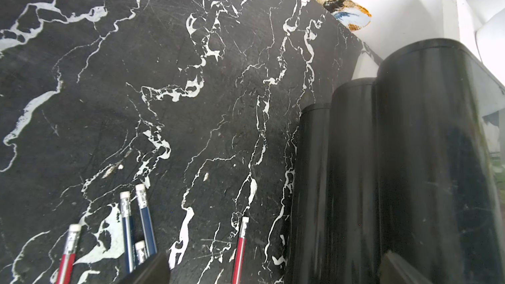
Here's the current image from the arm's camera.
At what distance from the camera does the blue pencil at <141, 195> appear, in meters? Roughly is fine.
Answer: 0.19 meters.
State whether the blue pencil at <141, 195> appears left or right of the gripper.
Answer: Left.
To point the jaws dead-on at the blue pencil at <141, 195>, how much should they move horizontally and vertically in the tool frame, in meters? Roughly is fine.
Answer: Left: 0.12 meters / down: 0.04 meters.
